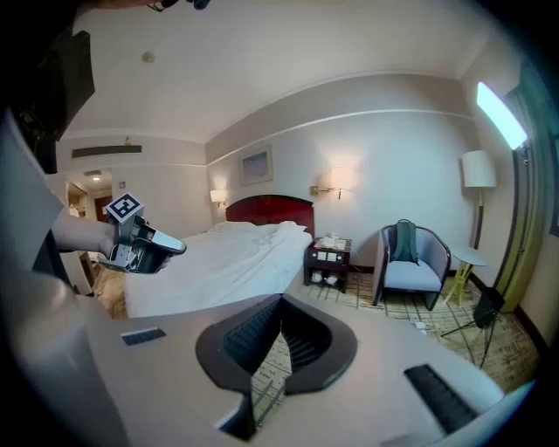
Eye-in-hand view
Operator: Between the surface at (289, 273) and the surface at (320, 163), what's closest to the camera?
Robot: surface at (289, 273)
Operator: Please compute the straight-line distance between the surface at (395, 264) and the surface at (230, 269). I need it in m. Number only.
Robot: 1.61
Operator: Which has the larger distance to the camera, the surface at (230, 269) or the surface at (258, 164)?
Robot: surface at (258, 164)
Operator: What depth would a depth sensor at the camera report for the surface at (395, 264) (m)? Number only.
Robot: 1.12
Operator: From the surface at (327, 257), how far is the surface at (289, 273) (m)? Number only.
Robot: 0.51
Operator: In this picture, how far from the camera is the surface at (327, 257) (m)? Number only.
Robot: 1.45
